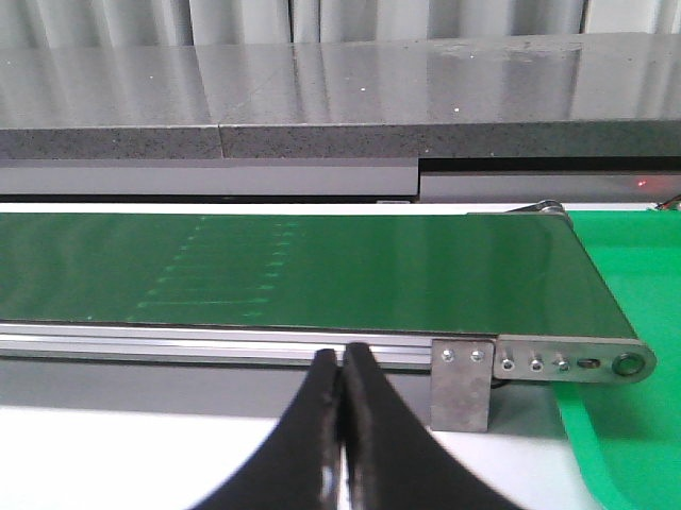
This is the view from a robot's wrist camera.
* **the surface at (675,346) distance from viewpoint (centimetres):** 37.1
* **depth at the surface at (418,204) (centimetres):** 60.7
* **distance the surface at (504,350) to the surface at (641,170) (centimetres):** 40.0
* **nearest pick (the surface at (641,170), the surface at (504,350)):** surface at (504,350)
